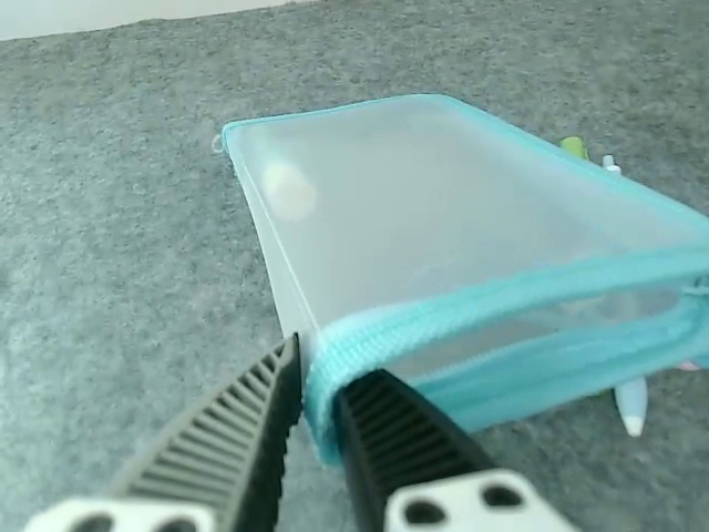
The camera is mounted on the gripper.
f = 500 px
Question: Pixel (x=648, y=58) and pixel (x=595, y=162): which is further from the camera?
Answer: Pixel (x=648, y=58) is more distant.

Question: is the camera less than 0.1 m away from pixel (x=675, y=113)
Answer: no

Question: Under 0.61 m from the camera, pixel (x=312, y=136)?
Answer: yes

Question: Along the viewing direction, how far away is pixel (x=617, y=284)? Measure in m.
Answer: Pixel (x=617, y=284) sits about 0.130 m away.

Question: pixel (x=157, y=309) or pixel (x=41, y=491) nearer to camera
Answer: Pixel (x=41, y=491) is in front.

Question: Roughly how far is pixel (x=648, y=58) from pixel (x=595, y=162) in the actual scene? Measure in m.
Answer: It's about 0.103 m.

